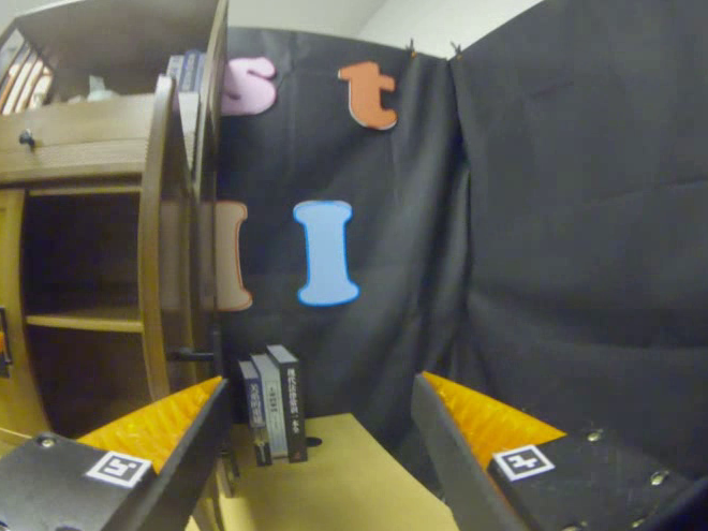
Input: What depth does the camera see the black cloth wall seen at (x=595, y=221) at, in cm? Digits only.
Output: 68.3
Input: What's the as-the-crow-flies distance from point (x=491, y=64) to the black cloth wall seen at (x=595, y=221), in cm? Digits only.
Output: 72.3
Input: Measure how far the books seen at (x=274, y=403) and point (x=158, y=28) are from each other. Give it in cm. Digits only.
Output: 104.3
Input: Between point (x=152, y=298) and the books seen at (x=274, y=403), how much farther out is the latter, in cm? Digits only.
Output: 44.2
